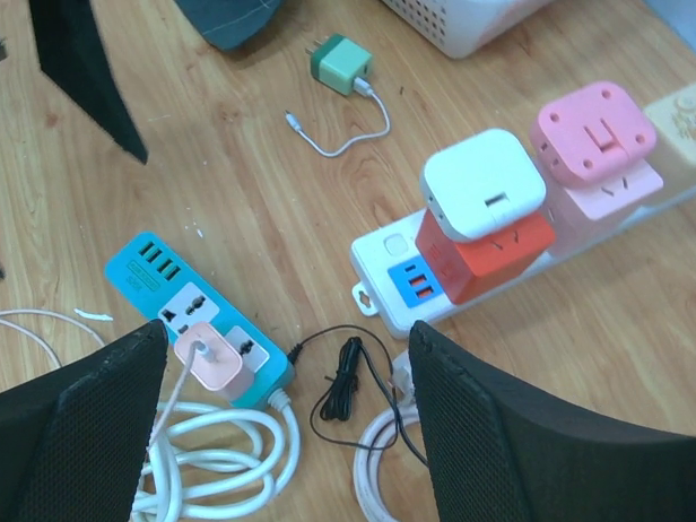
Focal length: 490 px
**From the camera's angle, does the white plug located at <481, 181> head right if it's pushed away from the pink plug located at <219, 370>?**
Yes.

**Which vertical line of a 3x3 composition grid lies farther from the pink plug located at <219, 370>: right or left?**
Right.

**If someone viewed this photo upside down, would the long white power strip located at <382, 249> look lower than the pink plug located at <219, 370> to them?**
Yes.

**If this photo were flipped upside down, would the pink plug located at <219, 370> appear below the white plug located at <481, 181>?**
No.

